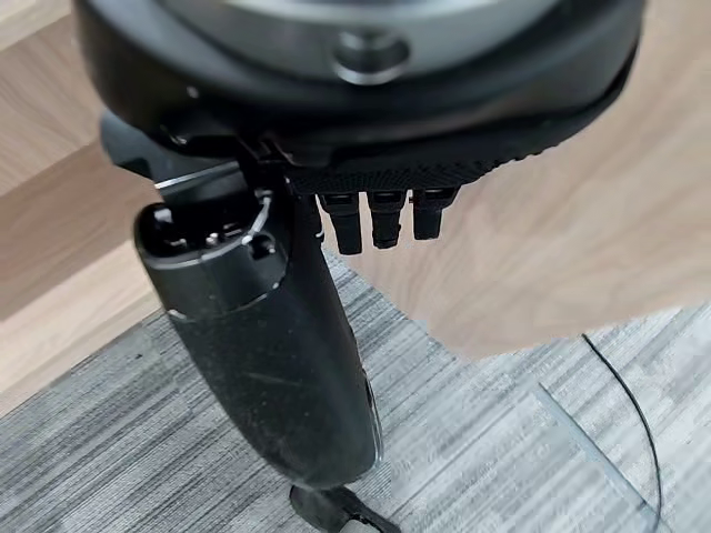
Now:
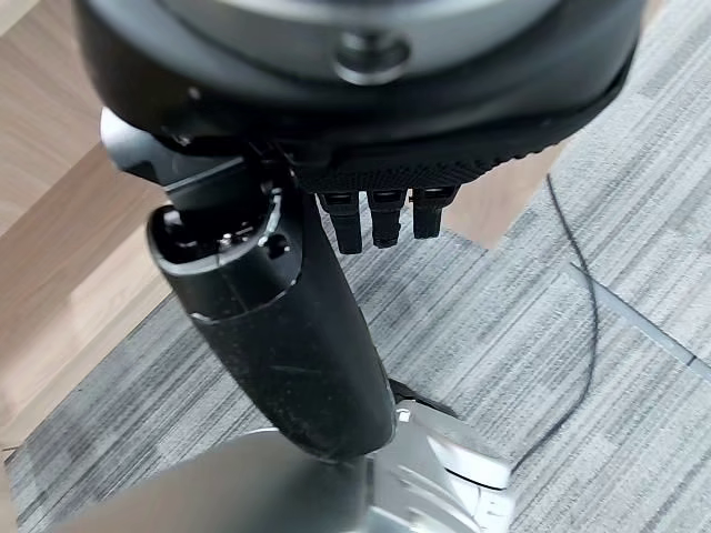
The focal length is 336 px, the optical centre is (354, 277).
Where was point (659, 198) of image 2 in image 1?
[631, 331]
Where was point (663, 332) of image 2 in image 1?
[619, 472]
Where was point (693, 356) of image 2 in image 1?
[643, 502]
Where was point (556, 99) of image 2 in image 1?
on the gripper
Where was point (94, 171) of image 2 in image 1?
[52, 193]
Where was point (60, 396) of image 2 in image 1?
out of view
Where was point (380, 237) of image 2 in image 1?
on the gripper
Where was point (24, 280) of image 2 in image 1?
out of view
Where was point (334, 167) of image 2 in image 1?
on the gripper
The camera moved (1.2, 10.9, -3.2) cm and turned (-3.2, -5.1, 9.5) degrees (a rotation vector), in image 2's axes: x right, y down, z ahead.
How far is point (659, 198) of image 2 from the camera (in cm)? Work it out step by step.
Match in image 1: (631, 331)
Lens distortion: small
Corrected for the turn = (631, 331) rotated by (3.2, 5.1, -9.5) degrees = (688, 263)
Parallax in y = 263 − 198 = 65 px
Pixels from centre = 263 − 277 = -14 px
Depth = (focal length × move down − pixels from centre × move ahead) / parallax = (336 × 10.9 − (-14) × (-3.2)) / 65 = (3662.4 − 44.8) / 65 = 3617.6 / 65 = 55.7 cm
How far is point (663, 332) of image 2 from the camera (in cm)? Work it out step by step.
Match in image 1: (619, 472)
Lens distortion: small
Corrected for the turn = (619, 472) rotated by (3.2, 5.1, -9.5) degrees = (692, 412)
Parallax in y = 412 − 332 = 80 px
Pixels from centre = 412 − 277 = 135 px
Depth = (focal length × move down − pixels from centre × move ahead) / parallax = (336 × 10.9 − 135 × (-3.2)) / 80 = (3662.4 − (-432)) / 80 = 4094.4 / 80 = 51.2 cm
